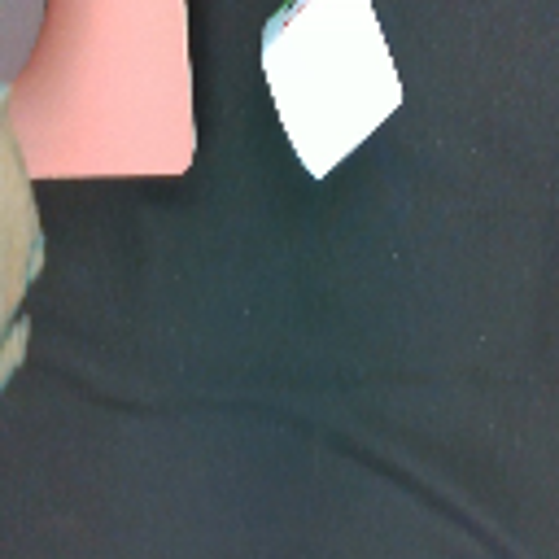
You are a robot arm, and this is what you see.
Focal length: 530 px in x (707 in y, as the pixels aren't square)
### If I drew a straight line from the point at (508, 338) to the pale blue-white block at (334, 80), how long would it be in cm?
about 18.0cm

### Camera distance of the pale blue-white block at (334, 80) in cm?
about 22.9cm

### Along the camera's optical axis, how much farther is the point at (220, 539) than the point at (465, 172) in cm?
about 7.4cm

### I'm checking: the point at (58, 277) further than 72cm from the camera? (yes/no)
no

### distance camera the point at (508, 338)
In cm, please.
about 33.1cm

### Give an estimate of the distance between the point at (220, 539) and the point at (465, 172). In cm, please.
about 24.1cm

